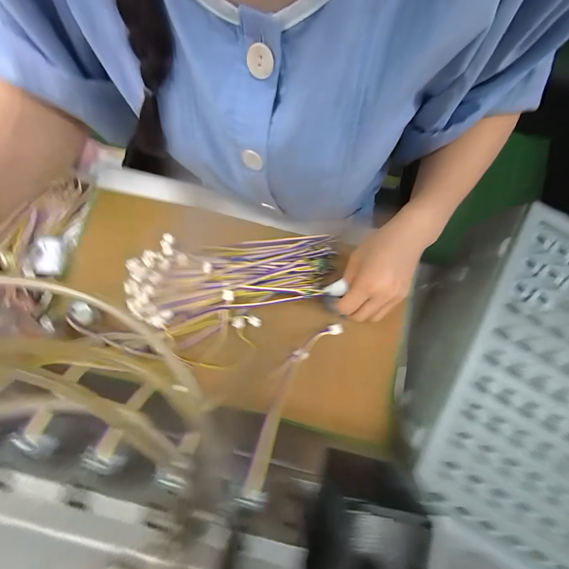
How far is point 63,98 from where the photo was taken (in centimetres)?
22.4

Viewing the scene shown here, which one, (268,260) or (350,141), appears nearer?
(350,141)

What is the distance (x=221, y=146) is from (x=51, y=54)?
14.5cm

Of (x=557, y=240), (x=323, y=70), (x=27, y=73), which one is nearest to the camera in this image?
(x=323, y=70)

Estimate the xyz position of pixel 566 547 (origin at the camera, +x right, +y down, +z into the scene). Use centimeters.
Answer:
(30.1, 28.1, 26.2)

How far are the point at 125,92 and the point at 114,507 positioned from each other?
299 mm

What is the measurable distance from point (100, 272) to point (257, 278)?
0.927ft

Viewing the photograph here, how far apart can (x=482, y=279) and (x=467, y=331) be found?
7.4cm

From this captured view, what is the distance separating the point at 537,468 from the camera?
276mm

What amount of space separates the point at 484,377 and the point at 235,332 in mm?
301

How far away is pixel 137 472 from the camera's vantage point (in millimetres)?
151

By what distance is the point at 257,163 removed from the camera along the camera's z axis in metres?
0.198

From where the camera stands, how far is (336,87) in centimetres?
15.6

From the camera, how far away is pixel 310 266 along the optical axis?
1.023 ft

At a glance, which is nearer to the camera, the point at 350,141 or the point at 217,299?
the point at 350,141

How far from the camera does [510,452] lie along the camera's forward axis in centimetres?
27.9

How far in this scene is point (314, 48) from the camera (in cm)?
14.8

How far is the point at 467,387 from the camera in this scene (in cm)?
28.3

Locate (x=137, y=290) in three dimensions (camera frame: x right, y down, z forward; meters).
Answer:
(-0.176, 0.007, 0.294)

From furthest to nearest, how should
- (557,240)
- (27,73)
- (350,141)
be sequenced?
(557,240)
(27,73)
(350,141)

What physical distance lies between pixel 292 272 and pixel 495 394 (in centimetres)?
27.9

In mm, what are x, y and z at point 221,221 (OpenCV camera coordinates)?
(-130, -130, 503)

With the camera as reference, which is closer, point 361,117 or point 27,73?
point 361,117
